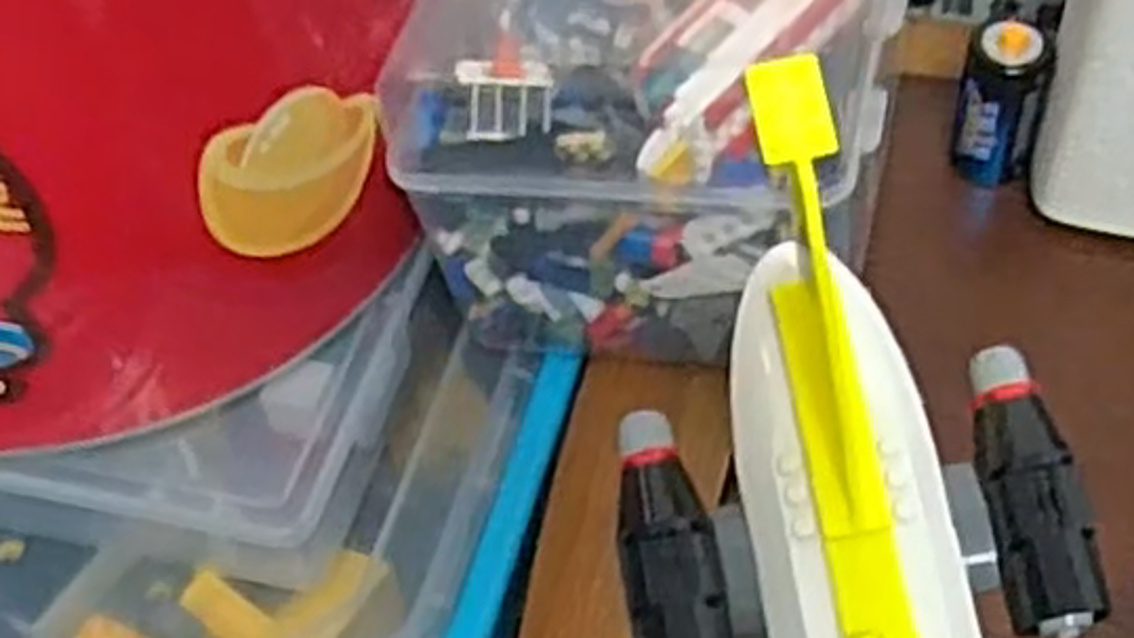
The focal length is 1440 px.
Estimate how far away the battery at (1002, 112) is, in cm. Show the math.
Opposite edges: (1018, 17), (978, 187)
Real size ≈ 6.8 cm
Size in the image = √((1018 - 978)² + (187 - 17)²) = 175 px
Depth = focal length · real size / size in the image = 1440 · 6.8 / 175 = 56.0 cm
